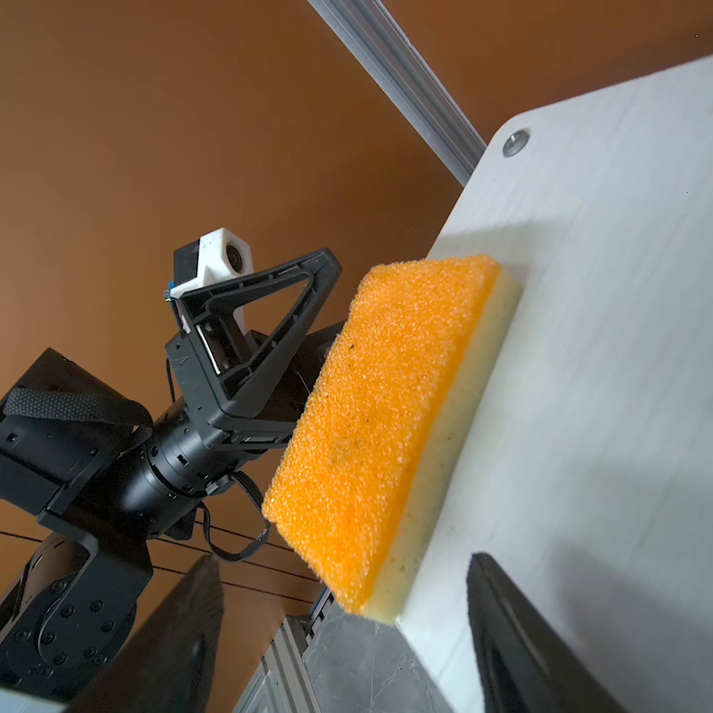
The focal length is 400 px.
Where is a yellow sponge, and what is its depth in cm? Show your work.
Position in the image: (354, 498)
Edge pixels: (323, 580), (448, 259)
Size in the image = sqrt((448 - 323)^2 + (580 - 259)^2) = 344 px
Real size ≈ 11.4 cm
Distance = focal length * real size / size in the image = 400 * 11.4 / 344 = 13.3 cm
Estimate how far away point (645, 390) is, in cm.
10.2
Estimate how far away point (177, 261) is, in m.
0.277
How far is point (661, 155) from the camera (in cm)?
12.8
